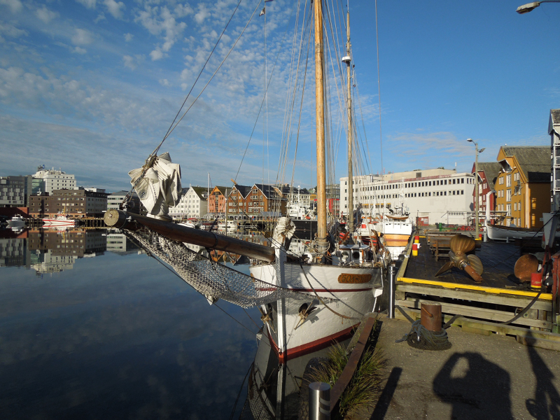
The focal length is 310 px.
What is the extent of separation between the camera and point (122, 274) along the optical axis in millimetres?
25891

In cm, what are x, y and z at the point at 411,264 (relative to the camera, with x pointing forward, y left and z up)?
(1384, -590, -247)

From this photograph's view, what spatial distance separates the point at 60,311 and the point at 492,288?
18.9 meters

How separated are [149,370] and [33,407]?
2.91 meters

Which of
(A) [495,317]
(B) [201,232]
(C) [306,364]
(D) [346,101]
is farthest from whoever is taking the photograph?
(D) [346,101]

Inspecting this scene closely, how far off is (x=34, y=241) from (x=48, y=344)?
54.2m

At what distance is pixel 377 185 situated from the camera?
2943 inches

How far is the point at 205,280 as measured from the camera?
6.64 meters

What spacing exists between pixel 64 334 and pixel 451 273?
15.6 meters

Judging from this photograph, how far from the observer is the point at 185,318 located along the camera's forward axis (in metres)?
15.2

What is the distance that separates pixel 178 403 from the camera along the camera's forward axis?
830 cm

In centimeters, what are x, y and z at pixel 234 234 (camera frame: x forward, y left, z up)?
(7512, 1118, -606)

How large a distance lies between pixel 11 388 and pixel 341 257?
11.9 m

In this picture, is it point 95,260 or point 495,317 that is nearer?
point 495,317

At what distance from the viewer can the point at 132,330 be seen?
13.3 metres

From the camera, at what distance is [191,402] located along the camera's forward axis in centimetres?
842

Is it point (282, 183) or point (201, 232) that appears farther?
point (282, 183)

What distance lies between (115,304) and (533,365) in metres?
18.1

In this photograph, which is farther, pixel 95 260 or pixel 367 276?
pixel 95 260

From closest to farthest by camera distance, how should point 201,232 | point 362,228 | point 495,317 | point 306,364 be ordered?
point 201,232 < point 495,317 < point 306,364 < point 362,228

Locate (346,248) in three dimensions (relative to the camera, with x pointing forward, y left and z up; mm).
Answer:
(13961, -3030, -1729)

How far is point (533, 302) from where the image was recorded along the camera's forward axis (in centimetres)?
741

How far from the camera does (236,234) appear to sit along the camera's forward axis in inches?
3103
